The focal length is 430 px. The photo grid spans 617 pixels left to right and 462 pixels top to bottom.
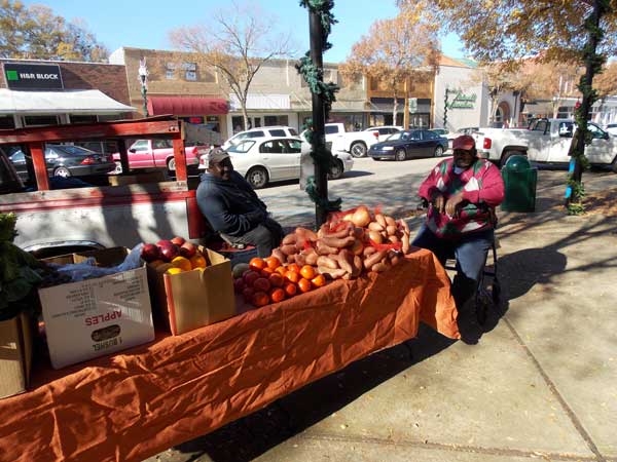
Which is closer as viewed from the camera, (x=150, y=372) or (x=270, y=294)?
(x=150, y=372)

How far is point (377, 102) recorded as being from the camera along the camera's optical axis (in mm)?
40469

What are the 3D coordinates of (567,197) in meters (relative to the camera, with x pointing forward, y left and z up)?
(8.17, -4.88, 0.63)

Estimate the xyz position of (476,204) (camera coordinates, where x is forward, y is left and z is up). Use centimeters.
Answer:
(374, -145, 23)

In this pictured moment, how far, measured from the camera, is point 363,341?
9.95 feet

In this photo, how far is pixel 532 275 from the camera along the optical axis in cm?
521

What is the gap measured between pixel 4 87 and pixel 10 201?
27212 mm

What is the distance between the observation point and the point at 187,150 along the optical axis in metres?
16.7

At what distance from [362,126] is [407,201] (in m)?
31.4

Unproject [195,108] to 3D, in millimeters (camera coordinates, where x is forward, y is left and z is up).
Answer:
(29969, 7788, 8499)

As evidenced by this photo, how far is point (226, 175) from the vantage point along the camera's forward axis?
14.3 feet

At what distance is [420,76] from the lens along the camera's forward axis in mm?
36469

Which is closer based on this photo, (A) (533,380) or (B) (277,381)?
(B) (277,381)

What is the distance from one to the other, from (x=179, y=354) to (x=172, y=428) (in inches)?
15.5

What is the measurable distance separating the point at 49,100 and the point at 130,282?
27.5 m

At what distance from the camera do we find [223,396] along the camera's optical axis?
2363mm

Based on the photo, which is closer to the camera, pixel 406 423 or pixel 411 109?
pixel 406 423

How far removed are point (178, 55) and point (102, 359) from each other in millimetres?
30497

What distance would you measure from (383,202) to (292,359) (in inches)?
320

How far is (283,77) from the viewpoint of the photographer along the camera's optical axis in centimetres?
3375

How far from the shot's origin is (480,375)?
3309 millimetres

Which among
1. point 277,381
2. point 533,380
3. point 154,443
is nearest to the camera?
point 154,443

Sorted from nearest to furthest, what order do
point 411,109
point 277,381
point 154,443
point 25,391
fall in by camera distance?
point 25,391 < point 154,443 < point 277,381 < point 411,109
